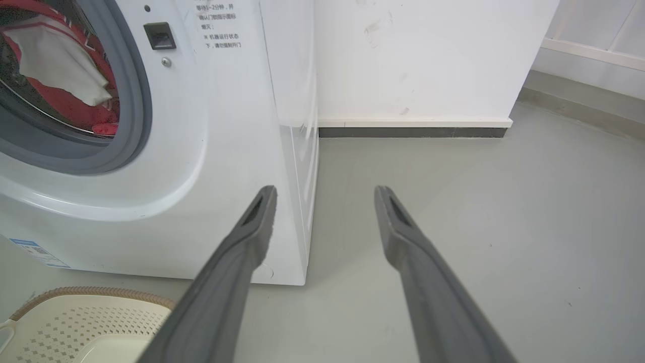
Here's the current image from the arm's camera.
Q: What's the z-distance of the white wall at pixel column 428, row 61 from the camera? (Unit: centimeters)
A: It's 75.8 cm away.
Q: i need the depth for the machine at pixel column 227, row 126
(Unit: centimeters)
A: The machine at pixel column 227, row 126 sits about 26.0 cm away.
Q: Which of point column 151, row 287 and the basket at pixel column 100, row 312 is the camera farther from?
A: The more distant is point column 151, row 287.
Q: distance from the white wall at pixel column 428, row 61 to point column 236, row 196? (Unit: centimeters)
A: roughly 72.5 cm
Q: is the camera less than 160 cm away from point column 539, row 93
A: Yes.
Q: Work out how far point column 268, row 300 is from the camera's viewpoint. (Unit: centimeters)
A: Its depth is about 51.9 cm.
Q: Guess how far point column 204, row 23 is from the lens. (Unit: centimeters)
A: I'd estimate 19.6 cm.
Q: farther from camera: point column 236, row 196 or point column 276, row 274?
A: Point column 276, row 274 is the more distant one.
